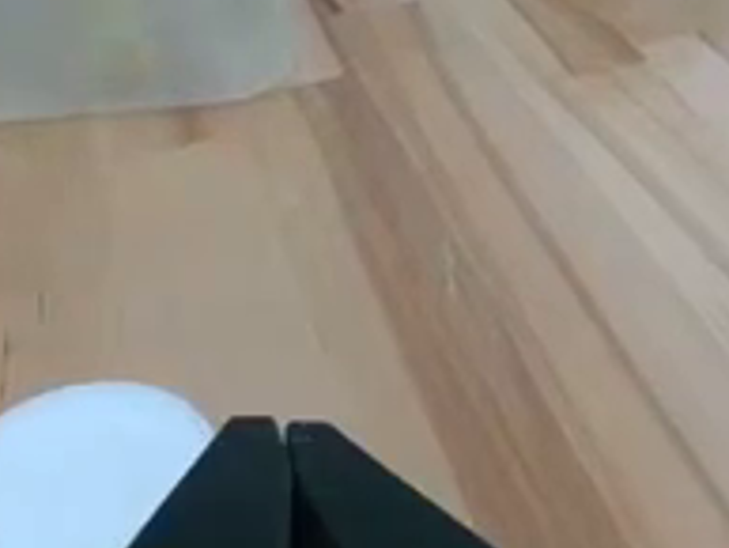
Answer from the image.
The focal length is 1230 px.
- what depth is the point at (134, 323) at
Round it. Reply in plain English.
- The estimated depth of the point at (134, 323) from the camera is 34 cm.
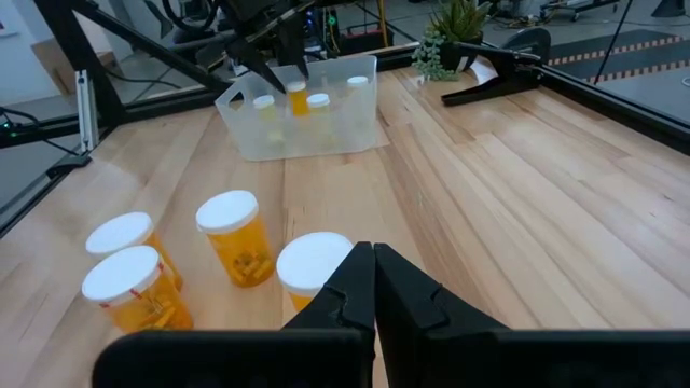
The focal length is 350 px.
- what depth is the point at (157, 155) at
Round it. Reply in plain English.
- The estimated depth of the point at (157, 155) from the camera is 52 cm.
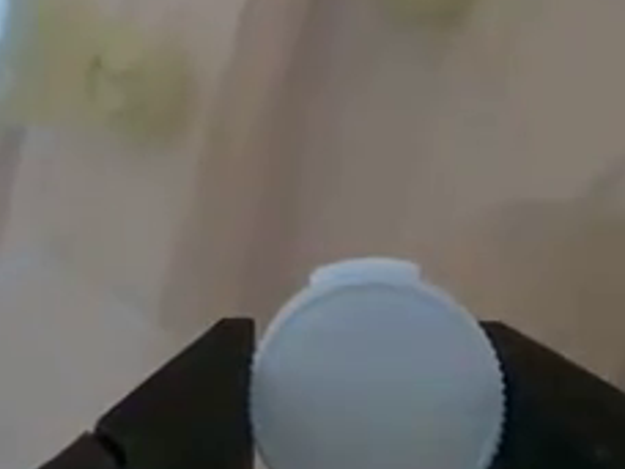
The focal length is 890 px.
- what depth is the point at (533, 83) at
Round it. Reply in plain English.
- The estimated depth of the point at (533, 83) from the camera is 17 cm.
